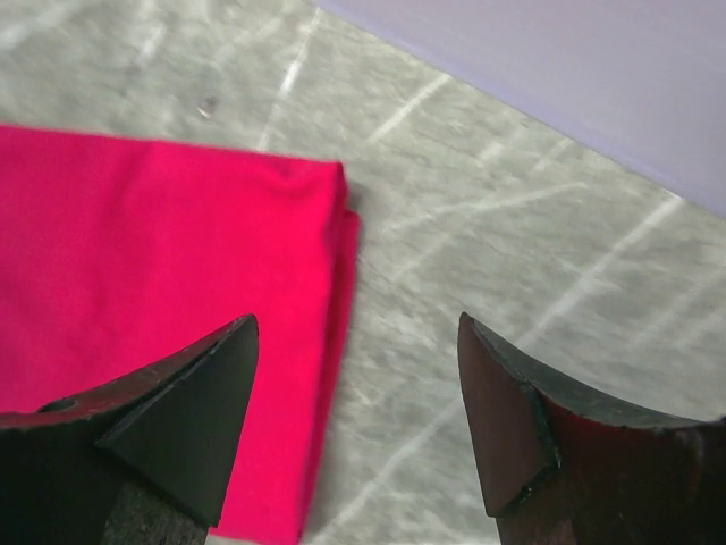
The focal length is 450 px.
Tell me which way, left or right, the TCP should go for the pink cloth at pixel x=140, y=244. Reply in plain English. With respect to the fingers, the pink cloth is located on the left.
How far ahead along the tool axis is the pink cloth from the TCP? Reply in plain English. Only counting the approach direction, the pink cloth is forward of the fingertip plane by 10.7cm.
